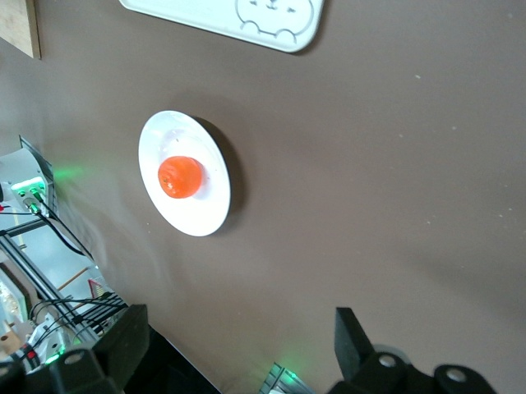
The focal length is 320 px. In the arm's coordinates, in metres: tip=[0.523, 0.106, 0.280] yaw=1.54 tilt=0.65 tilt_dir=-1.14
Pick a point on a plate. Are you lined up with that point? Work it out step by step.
Plate: pixel (191, 215)
Going straight down, the gripper lands at: (387, 173)
Error right in the picture ≈ -0.332 m
Error up in the picture ≈ -0.135 m
Picture right, in the arm's axes = (cos(yaw), sin(yaw)) = (cos(1.54), sin(1.54)) = (0.031, 1.000)
Picture up, in the arm's axes = (-sin(yaw), cos(yaw)) = (-1.000, 0.031)
Move = error right * picture right + error up * picture up = -0.332 * (0.031, 1.000) + (-0.135) * (-1.000, 0.031) = (0.125, -0.336) m
Goal = tip + move = (0.523, 0.106) + (0.125, -0.336) = (0.648, -0.230) m
Length of the move = sqrt(0.125^2 + (-0.336)^2) = 0.358 m
Lined up (within 0.02 m)? 0.358 >= 0.02, so no
